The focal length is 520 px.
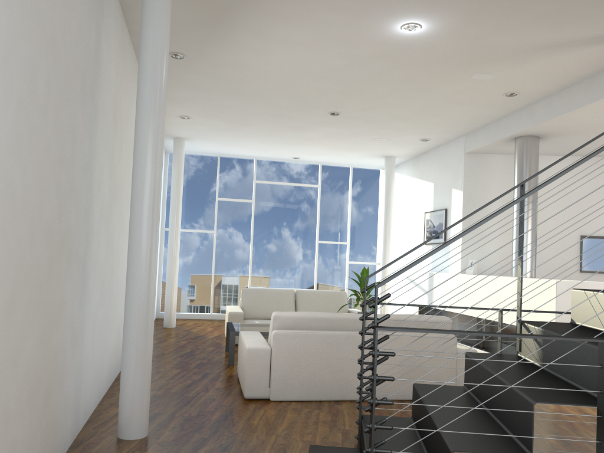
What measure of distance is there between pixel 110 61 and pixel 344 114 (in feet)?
9.24

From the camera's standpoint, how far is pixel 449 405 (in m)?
2.17

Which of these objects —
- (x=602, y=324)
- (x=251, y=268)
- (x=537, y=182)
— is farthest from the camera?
(x=251, y=268)

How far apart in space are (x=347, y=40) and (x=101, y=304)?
7.60 ft

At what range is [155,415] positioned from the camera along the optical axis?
9.67 feet

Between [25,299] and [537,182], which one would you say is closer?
[25,299]

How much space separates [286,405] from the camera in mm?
3267

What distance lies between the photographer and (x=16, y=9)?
1469mm

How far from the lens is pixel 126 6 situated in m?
3.17

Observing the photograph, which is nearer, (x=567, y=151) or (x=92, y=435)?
(x=92, y=435)

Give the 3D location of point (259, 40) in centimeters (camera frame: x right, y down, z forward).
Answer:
(-29, -137, 360)

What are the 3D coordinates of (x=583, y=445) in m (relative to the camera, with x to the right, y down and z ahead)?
(1.49, 1.08, 2.76)

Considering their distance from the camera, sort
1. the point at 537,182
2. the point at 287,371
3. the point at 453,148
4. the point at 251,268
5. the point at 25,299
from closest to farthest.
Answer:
1. the point at 25,299
2. the point at 287,371
3. the point at 537,182
4. the point at 453,148
5. the point at 251,268

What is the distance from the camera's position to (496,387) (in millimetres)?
2008

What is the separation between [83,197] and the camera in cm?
244

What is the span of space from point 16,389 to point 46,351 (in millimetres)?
326

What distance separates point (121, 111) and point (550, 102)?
11.4ft

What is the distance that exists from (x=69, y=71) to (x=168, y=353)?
3285mm

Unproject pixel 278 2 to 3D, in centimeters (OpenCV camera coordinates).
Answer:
(-14, -139, 304)

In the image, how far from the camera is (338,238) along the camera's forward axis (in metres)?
8.12

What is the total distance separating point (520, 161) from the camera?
502 centimetres

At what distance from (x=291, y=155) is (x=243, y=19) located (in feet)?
13.7
